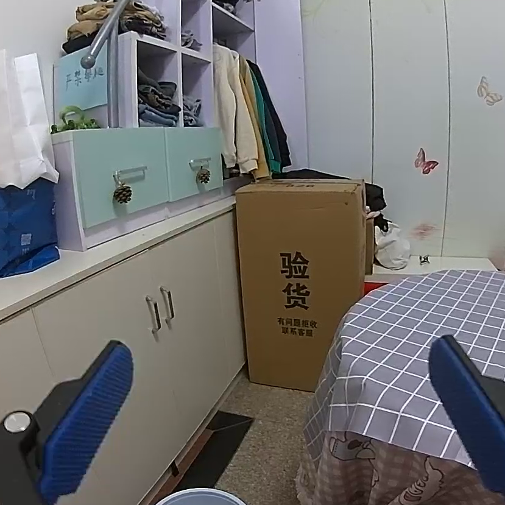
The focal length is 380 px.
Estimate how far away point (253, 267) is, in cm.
139.4
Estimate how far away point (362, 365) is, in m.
0.469
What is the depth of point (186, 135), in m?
1.202
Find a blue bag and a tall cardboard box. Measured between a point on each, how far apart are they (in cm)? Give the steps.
Blue bag: pixel (3, 230), depth ≈ 63.8 cm
Tall cardboard box: pixel (301, 230), depth ≈ 130.1 cm
Offset in the image plane ≈ 66.1 cm
Depth offset = 130.1 − 63.8 = 66.3 cm
Distance = √(offset in the image plane² + depth offset²) = √(66.1² + 66.3²) = 93.6 cm
